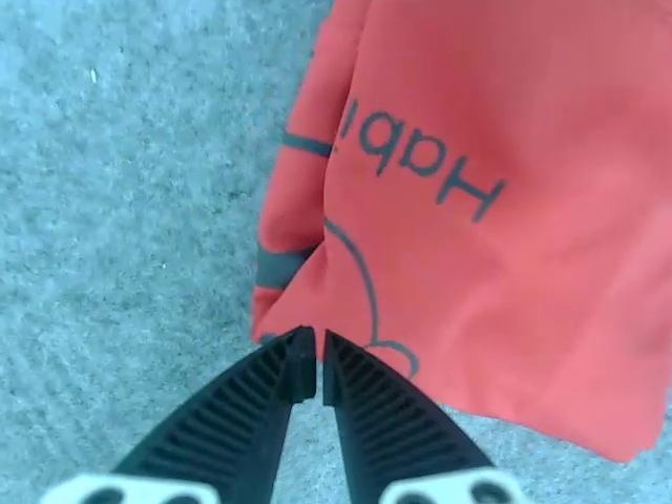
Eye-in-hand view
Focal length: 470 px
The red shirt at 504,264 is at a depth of 16.7 cm.
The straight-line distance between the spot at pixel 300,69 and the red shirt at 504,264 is 9.5 cm.
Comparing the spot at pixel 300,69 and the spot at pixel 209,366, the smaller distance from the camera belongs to the spot at pixel 300,69.
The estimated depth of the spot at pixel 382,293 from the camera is 16.8 cm.
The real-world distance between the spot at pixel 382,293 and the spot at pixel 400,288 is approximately 0.7 cm.
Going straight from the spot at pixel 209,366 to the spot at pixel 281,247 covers 5.5 cm.
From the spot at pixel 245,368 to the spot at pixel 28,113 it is 11.3 cm.
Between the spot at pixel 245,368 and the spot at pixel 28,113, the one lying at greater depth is the spot at pixel 28,113.
